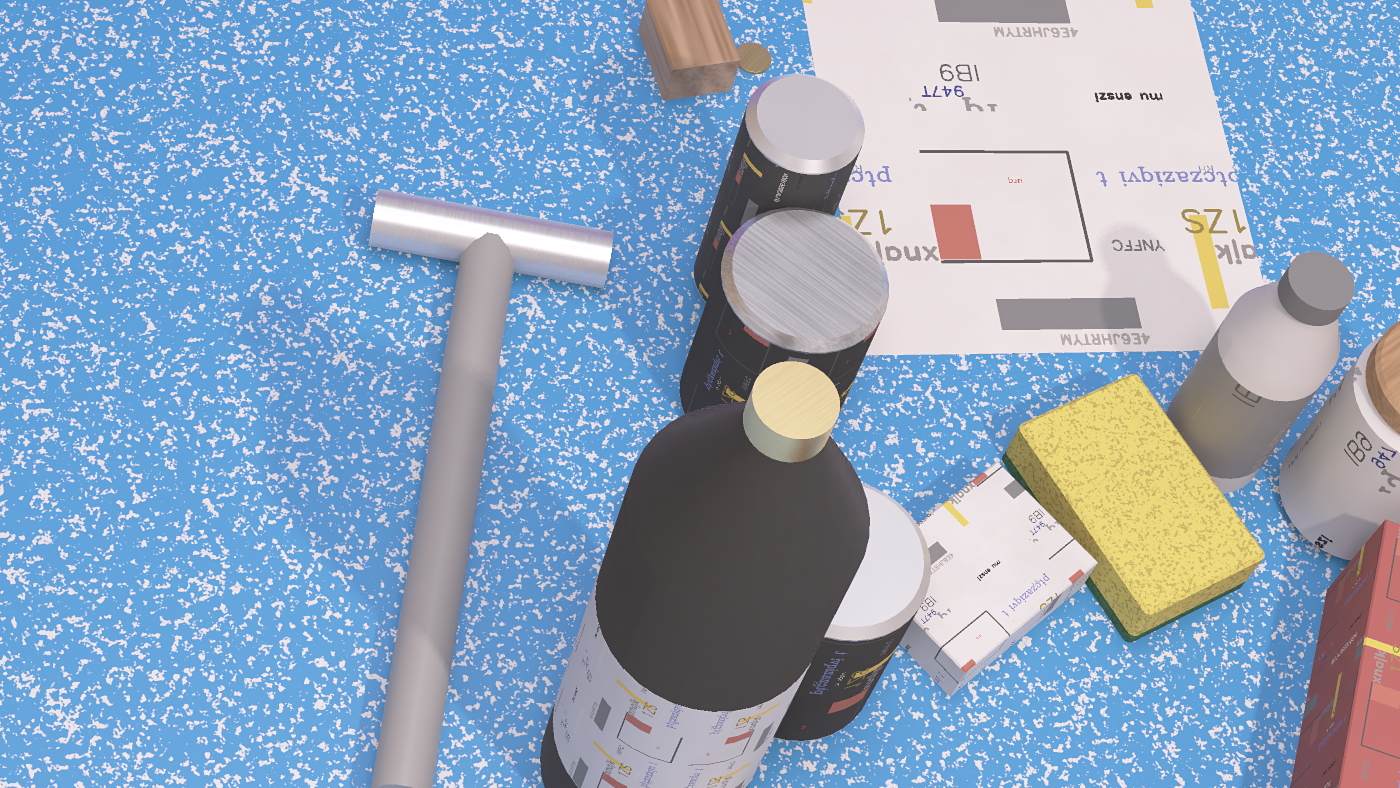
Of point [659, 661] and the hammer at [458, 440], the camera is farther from the hammer at [458, 440].
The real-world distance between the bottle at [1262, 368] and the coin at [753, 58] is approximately 1.0 ft.
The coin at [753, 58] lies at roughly 4.6 ft from the camera.
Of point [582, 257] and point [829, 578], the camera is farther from point [582, 257].
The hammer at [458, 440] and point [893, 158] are 0.9 ft apart.
